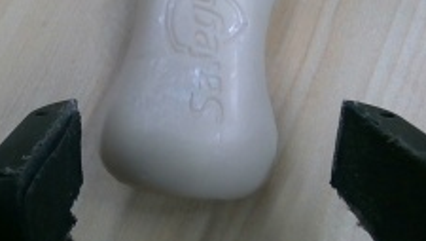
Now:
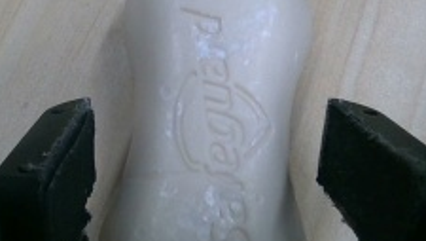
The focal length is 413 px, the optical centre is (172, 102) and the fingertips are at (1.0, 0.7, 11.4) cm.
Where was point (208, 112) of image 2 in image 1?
[194, 7]
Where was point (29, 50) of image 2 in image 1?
out of view
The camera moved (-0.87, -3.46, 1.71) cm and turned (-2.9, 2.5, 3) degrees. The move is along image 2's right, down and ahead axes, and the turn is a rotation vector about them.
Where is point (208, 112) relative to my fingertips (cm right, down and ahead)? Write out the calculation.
Same point in image 1: (194, 7)
Lens distortion: small
Corrected for the turn = (194, 7) rotated by (2.9, -2.5, -3) degrees = (171, -16)
Shift in y = -16 - 112 = -128 px
Pixels from centre = -16 - 102 = -118 px
Depth = (focal length · move down - pixels from centre · move ahead) / shift = (413 · (-3.46) - (-118) · 1.71) / (-128) = (-1428.98 - (-201.78)) / (-128) = -1227.2 / (-128) = 9.6 cm
Right of the camera = (x - centre x) · depth / focal length = (208 - 172) · 9.6 / 413 = 0.8 cm
Down from the camera = (y - centre y) · depth / focal length = (112 - 102) · 9.6 / 413 = 0.2 cm
From the fingertips = (right, down, depth) - fingertips = (0.8, 0.2, 9.6) - (1.0, 0.7, 11.4) = (-0.2, -0.5, -1.8) cm
Between the fingers? maybe
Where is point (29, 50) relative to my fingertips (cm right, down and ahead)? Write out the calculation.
Same point in image 1: out of view, so can't triangulate
Estimated depth ≈ 13.2 cm
Right of the camera = (x - centre x) · depth / focal length = (29 - 172) · 13.2 / 413 = -4.6 cm
Down from the camera = (y - centre y) · depth / focal length = (50 - 102) · 13.2 / 413 = -1.7 cm
From the fingertips = (right, down, depth) - fingertips = (-4.6, -1.7, 13.2) - (1.0, 0.7, 11.4) = (-5.6, -2.4, 1.8) cm
Between the fingers? no
